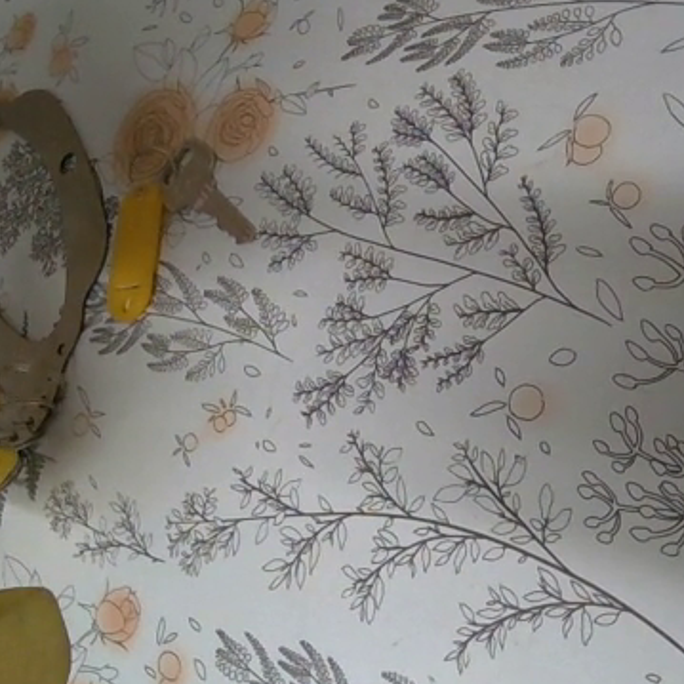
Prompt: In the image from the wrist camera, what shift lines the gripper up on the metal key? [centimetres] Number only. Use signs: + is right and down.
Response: [-7.7, -1.1]

